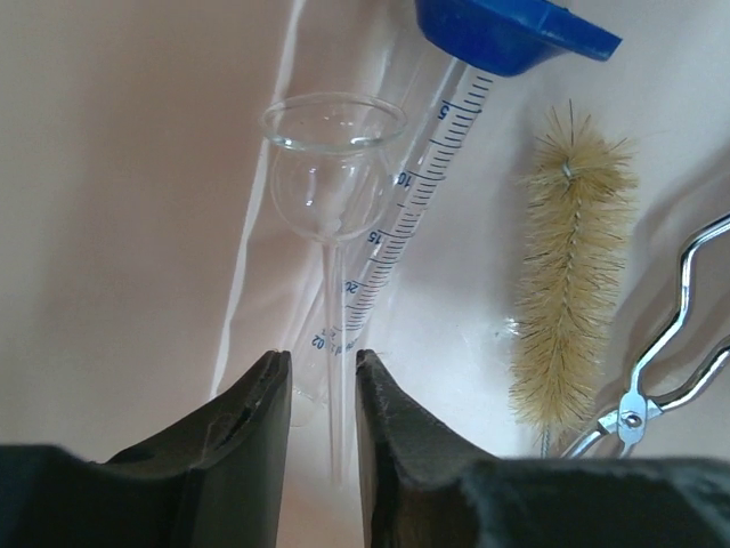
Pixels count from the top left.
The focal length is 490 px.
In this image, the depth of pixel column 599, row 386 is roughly fifteen centimetres.
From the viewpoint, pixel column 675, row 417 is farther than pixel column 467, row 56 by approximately four centimetres.
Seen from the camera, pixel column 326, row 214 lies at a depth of fourteen centimetres.
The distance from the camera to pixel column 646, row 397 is fifteen centimetres.
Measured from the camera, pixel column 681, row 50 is twelve centimetres away.
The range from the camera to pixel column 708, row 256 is thirteen centimetres.
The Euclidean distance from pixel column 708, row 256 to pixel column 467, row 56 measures nine centimetres.
